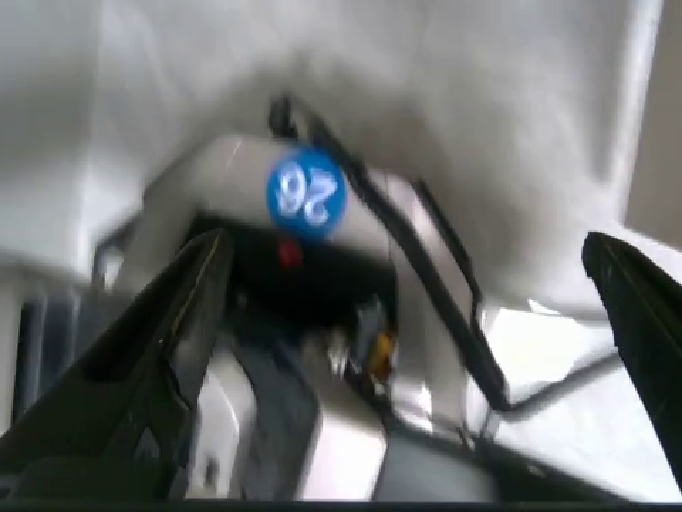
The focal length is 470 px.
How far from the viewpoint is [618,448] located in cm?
68.5

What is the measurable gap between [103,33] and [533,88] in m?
0.724

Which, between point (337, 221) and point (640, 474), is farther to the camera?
point (640, 474)

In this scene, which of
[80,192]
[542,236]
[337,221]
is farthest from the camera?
[80,192]

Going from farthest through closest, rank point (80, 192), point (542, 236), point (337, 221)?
1. point (80, 192)
2. point (542, 236)
3. point (337, 221)

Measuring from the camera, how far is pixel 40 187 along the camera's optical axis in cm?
82.6

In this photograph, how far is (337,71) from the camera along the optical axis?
0.722 meters

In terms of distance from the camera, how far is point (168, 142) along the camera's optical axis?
832mm

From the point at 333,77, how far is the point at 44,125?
0.485 metres

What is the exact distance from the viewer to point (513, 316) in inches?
28.05

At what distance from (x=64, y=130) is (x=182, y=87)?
222mm

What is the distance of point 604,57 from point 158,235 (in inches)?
25.02

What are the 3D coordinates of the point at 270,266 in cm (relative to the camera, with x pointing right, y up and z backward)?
(-8.0, -1.2, -53.9)

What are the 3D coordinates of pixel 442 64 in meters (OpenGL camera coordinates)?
(0.151, 0.284, -0.672)

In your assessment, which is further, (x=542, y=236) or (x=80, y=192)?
(x=80, y=192)

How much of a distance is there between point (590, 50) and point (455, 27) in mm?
191

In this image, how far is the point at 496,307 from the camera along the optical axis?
2.334 feet

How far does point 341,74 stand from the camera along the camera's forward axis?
2.362ft

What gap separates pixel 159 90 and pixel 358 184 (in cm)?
50.8

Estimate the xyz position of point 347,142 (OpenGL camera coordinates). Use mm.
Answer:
(11, 181, -739)

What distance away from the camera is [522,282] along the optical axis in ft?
2.307

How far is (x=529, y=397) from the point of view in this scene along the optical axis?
28.17 inches

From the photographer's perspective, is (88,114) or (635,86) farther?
(88,114)
